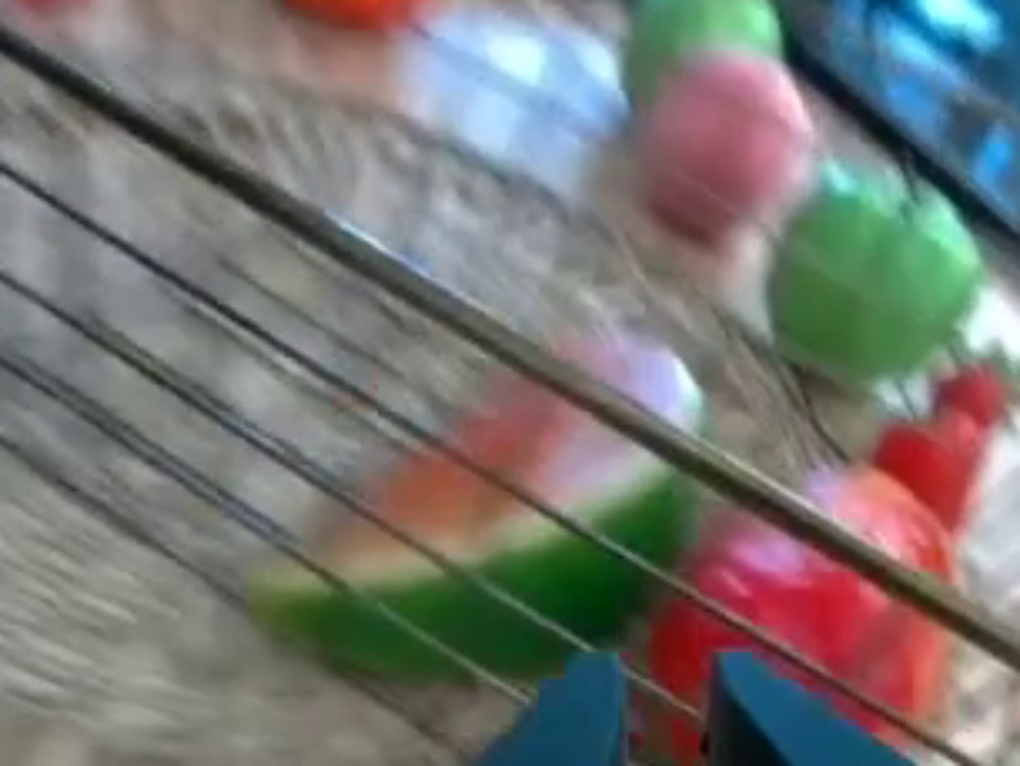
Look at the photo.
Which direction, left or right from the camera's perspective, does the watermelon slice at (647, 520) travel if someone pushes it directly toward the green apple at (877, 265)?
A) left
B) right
B)
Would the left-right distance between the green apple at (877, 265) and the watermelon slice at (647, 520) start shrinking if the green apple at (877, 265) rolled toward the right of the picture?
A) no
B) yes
A)
